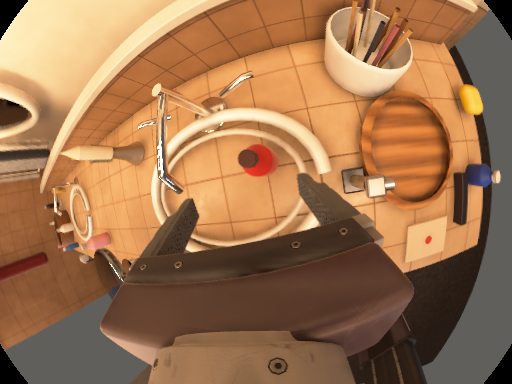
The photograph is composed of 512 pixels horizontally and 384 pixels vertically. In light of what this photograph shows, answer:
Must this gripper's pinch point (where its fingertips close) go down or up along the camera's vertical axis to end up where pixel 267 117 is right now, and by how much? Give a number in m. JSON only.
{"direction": "up", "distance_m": 0.182}

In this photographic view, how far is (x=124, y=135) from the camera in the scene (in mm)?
610

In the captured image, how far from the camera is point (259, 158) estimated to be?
31.7cm

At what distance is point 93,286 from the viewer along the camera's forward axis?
5.443 feet

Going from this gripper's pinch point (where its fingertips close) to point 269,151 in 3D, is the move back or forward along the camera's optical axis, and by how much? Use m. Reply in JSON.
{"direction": "forward", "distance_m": 0.152}

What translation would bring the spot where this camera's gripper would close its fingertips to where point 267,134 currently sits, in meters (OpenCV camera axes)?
(0.038, -0.140, 0.223)

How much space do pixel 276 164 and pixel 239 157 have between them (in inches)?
4.36

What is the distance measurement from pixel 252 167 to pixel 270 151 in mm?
59

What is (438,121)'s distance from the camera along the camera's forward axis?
0.906 feet

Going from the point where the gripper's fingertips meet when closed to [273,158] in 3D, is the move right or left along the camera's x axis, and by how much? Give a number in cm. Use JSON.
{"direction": "right", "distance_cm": 4.5}

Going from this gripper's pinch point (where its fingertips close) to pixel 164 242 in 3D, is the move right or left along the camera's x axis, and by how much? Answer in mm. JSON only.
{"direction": "left", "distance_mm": 53}

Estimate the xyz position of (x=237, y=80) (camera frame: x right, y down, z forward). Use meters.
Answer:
(-0.037, -0.225, 0.312)

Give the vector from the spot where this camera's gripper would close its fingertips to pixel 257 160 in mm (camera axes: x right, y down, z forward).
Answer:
(13, -58, 116)

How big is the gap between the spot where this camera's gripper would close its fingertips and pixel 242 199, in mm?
297

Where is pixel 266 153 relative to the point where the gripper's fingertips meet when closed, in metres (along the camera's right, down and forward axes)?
(0.030, -0.077, 0.144)

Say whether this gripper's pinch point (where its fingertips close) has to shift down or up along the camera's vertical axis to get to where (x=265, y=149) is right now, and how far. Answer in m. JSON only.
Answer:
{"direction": "up", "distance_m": 0.085}

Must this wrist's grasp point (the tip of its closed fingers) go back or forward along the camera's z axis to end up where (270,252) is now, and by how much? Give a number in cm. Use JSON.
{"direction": "back", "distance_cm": 11.9}

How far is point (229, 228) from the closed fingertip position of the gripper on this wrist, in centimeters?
34.1

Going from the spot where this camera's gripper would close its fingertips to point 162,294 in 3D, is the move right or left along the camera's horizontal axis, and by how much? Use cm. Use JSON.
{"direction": "left", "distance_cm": 2.4}

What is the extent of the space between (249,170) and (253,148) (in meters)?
0.042
